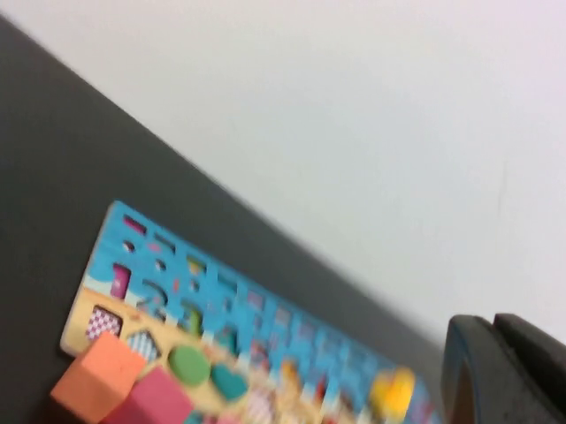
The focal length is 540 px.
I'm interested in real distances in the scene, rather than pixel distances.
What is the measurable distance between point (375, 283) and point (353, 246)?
0.246 feet

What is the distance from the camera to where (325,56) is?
2.083ft

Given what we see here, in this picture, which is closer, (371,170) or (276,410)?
(276,410)

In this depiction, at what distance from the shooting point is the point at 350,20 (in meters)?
0.616

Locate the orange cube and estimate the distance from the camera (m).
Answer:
[95,377], 0.327 m

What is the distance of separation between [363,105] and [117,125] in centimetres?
29.7

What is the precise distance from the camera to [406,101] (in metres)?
0.671

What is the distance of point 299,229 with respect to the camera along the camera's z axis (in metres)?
0.755

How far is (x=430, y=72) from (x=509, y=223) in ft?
0.851

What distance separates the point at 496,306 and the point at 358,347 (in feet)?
1.064

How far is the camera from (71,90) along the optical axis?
0.601m

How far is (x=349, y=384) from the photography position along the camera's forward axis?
22.22 inches

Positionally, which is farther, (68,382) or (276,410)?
(276,410)

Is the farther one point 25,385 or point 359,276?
point 359,276

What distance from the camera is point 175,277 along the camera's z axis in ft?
1.617

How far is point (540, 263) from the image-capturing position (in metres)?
0.812

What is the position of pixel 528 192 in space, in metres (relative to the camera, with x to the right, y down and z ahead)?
(0.334, -0.034, 0.745)

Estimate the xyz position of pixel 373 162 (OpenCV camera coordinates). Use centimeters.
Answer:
(11.7, -7.3, 71.1)
